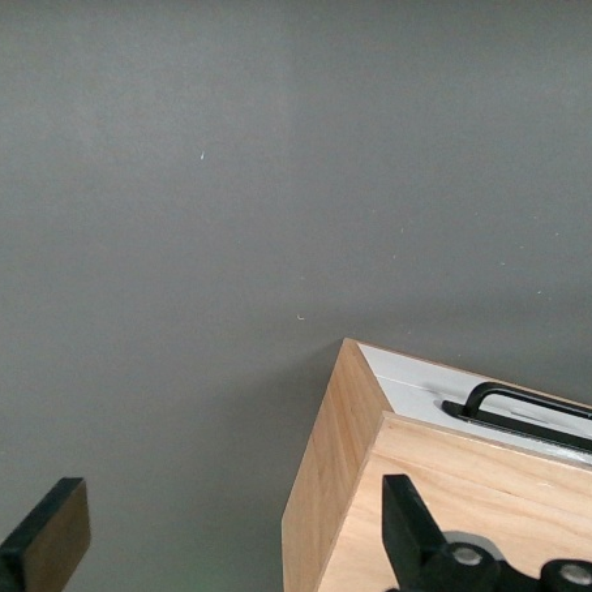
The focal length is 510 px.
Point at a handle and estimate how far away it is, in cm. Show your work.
Position in the image: (471, 411)
Edges: (550, 441), (561, 401)
Size in the image = sqrt((561 - 550)^2 + (441 - 401)^2) = 41 px
Physical size ≈ 3.5 cm
Distance from the camera = focal length * physical size / size in the image = 510 * 3.5 / 41 = 43.5 cm
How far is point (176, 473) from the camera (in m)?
0.613
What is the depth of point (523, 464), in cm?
37.6
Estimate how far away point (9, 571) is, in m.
0.110
